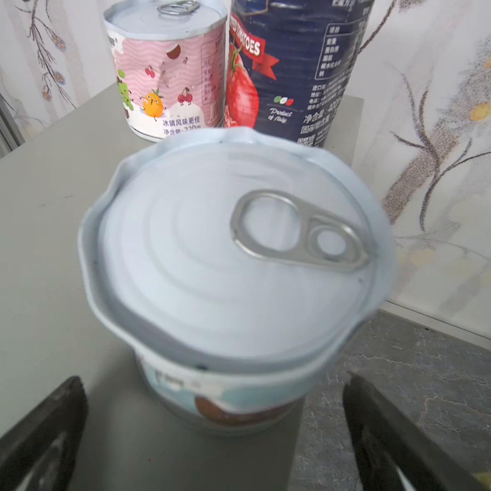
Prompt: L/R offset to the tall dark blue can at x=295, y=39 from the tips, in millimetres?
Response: 39 right

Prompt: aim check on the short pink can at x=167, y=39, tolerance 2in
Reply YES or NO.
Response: NO

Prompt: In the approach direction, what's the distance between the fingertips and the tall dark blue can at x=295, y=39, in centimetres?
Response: 9.2

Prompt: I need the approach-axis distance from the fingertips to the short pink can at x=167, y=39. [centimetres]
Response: 11.6

